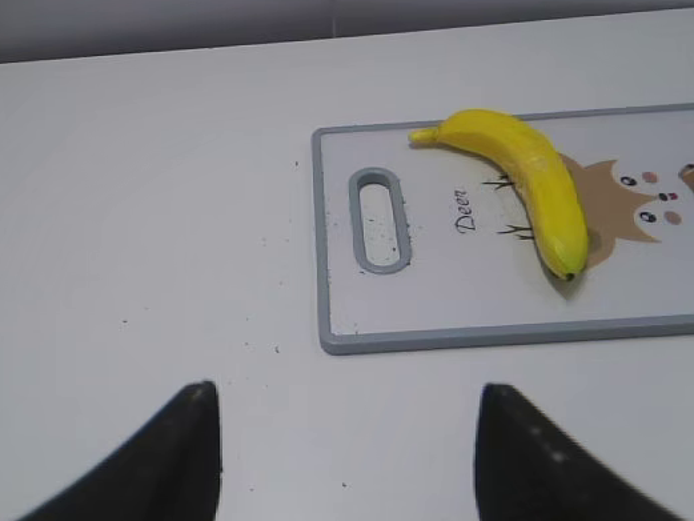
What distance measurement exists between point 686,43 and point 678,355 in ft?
1.201

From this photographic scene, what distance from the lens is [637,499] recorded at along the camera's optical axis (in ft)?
0.270

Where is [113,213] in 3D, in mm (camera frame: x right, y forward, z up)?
(-180, 503, 36)

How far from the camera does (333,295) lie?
1.438 ft

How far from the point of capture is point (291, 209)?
0.500m

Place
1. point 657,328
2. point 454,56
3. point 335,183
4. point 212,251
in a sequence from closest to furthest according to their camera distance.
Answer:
point 657,328
point 212,251
point 335,183
point 454,56

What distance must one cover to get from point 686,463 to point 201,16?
0.587 m

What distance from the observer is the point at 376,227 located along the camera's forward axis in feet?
1.590

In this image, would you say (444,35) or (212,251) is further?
(444,35)

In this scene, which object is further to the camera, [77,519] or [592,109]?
[592,109]

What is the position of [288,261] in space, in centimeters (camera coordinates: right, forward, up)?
(-4.2, 46.6, -0.1)

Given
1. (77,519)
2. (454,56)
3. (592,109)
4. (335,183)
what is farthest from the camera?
(454,56)

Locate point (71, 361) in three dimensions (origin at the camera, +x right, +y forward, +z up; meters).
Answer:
(-0.175, 0.415, -0.064)

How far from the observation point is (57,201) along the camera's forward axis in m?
0.513

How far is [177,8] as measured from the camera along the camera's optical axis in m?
0.671

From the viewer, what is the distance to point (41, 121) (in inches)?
22.99

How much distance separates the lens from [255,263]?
466 millimetres

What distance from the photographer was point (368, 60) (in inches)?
24.94

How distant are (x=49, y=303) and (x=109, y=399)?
9.5cm

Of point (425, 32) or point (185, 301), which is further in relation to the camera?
point (425, 32)

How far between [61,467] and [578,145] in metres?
0.436

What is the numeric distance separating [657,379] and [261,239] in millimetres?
275

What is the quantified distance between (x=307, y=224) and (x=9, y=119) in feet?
1.007
